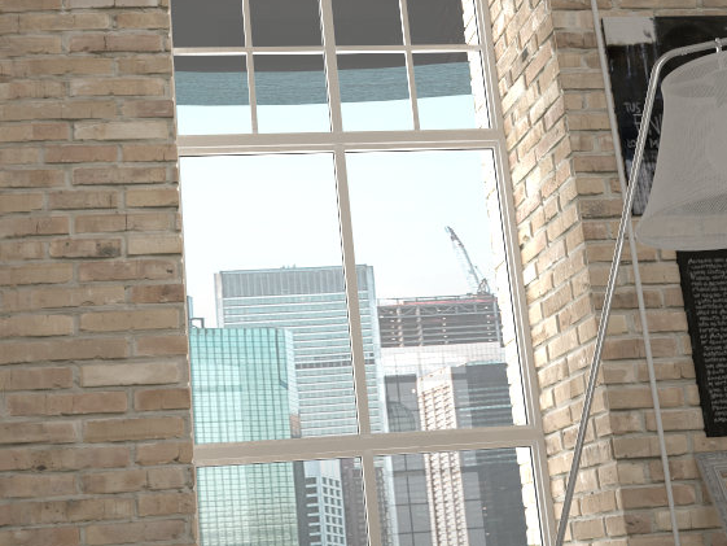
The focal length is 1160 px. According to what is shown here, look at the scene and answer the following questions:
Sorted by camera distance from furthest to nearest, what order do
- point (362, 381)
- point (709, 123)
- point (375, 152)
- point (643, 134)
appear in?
1. point (375, 152)
2. point (362, 381)
3. point (643, 134)
4. point (709, 123)

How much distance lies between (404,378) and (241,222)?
0.91 metres

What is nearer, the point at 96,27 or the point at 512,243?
the point at 96,27

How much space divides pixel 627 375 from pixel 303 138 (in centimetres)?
165

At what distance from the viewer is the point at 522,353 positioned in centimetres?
476

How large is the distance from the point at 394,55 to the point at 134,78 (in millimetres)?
1389

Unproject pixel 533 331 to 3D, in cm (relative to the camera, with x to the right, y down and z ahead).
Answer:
(68, 24, 472)

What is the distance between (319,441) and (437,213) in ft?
3.60

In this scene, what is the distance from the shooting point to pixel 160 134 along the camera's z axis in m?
3.99

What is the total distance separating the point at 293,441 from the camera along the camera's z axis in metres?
4.48

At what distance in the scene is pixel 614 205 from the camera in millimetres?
4257

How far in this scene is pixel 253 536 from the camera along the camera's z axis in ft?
14.4

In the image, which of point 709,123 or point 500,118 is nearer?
point 709,123

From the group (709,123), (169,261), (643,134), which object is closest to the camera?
(709,123)

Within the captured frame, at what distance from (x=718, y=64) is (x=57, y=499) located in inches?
93.7

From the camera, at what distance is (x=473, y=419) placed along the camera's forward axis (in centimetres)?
466

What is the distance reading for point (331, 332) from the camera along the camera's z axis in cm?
465

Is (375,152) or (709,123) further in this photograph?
(375,152)

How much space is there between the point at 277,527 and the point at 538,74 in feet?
6.65

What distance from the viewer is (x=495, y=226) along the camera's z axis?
16.1ft

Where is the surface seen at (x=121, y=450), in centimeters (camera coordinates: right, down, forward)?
(-78, 57, 369)

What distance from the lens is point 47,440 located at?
3.65 metres

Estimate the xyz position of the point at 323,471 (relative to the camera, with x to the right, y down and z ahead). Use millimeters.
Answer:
(-159, 773, 4490)
